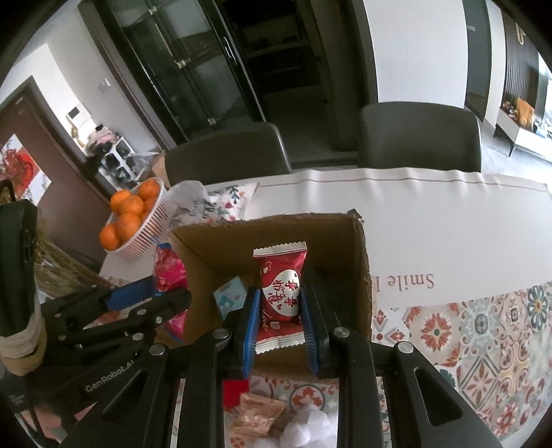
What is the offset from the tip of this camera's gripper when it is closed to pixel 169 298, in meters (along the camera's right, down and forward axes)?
(-0.079, 0.007, 0.003)

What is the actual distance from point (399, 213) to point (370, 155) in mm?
168

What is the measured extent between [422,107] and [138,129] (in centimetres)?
179.3

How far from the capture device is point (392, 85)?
810 mm

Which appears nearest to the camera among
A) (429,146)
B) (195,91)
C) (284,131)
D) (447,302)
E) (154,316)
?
(154,316)

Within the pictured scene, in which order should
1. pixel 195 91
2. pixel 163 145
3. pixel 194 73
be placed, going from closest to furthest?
pixel 194 73, pixel 195 91, pixel 163 145

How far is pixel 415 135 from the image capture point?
38.1 centimetres

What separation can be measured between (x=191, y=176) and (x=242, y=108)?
3.184 ft

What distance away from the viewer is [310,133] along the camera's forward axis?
5.647 ft

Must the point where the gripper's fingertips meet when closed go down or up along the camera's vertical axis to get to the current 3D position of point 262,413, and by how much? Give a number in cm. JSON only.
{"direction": "down", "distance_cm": 19.7}

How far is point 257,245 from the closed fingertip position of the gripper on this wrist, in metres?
0.13

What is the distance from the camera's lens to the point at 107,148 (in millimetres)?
1153

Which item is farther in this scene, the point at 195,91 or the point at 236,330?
the point at 195,91

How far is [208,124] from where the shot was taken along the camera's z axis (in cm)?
135.5

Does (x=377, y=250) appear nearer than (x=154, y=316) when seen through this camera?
No

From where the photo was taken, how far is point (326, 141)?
1600 millimetres

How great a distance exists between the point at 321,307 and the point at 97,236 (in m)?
2.11

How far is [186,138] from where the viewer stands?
4.795 feet

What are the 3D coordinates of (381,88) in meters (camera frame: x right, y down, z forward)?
(0.552, -0.806, 0.841)

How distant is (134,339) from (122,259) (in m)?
0.58

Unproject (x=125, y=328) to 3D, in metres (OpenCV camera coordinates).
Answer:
(-0.087, 0.052, 0.090)

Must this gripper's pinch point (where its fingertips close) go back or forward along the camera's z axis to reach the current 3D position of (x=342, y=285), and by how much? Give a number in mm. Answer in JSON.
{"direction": "forward", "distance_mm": 141}

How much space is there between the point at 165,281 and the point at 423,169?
502 mm

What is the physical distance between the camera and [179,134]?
1423 mm

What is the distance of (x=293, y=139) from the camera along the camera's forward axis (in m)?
1.73

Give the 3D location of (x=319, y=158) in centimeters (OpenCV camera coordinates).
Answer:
(30.6, -59.3, 149.8)

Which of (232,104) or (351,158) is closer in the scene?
(232,104)
